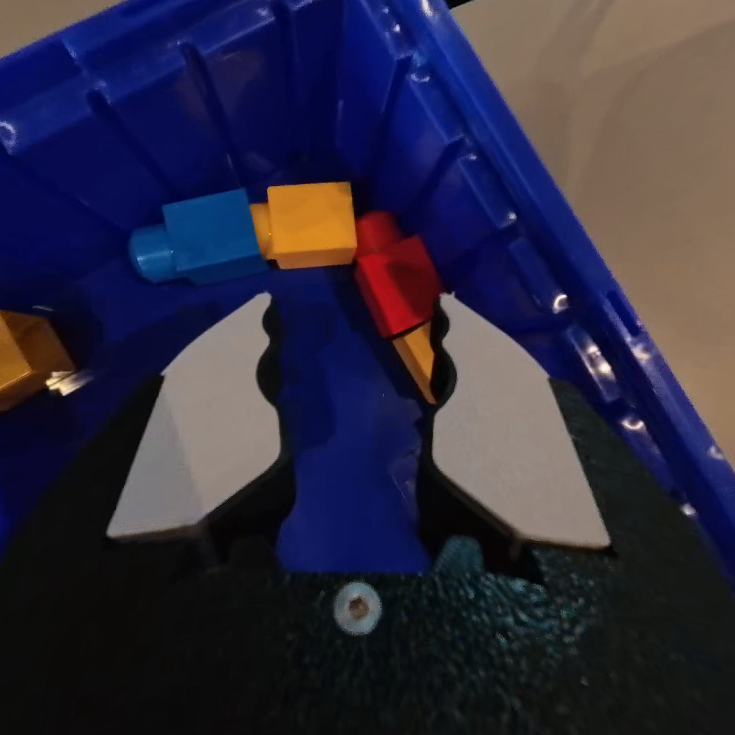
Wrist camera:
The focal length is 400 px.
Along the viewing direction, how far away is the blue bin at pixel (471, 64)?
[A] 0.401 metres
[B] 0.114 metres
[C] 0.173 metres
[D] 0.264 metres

B

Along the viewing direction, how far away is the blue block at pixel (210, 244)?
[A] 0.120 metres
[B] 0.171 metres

B

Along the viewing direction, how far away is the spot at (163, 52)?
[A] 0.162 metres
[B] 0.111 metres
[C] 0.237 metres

B

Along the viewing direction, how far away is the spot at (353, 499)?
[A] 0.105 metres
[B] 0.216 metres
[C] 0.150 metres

B

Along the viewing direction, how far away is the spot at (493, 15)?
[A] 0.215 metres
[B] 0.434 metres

A

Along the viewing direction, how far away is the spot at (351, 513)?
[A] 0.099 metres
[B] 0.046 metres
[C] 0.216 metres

C

